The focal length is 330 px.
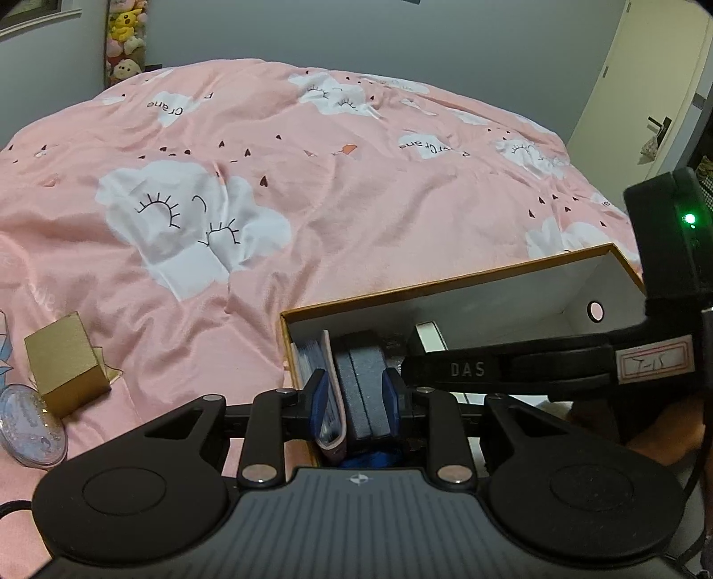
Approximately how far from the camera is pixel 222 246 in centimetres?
32.8

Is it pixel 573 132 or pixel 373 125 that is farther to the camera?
pixel 573 132

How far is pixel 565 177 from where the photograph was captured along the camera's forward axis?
0.76m

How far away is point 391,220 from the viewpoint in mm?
351

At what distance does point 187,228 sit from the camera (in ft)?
1.05

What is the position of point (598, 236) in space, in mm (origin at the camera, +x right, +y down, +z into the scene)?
(380, -97, 420)

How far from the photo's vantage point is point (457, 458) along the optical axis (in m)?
0.07

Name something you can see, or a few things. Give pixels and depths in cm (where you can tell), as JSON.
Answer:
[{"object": "box", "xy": [445, 283], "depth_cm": 21.0}, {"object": "pink duvet", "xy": [356, 187], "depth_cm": 36.3}, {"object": "grey wall", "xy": [401, 40], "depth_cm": 152.3}, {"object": "cream door", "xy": [645, 89]}]

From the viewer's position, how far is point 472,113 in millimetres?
998

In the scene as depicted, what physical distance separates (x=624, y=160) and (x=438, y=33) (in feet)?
4.77

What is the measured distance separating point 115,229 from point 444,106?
1102 millimetres

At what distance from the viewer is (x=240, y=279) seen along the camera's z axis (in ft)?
0.98

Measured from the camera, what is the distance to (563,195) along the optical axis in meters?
0.50

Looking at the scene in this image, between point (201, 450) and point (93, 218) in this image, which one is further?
point (93, 218)

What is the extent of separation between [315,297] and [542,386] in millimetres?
232

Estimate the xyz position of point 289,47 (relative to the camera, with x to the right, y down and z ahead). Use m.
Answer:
(-0.397, -1.453, 1.497)

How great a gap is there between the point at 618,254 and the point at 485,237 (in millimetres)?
166

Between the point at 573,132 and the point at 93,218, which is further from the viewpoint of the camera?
the point at 573,132
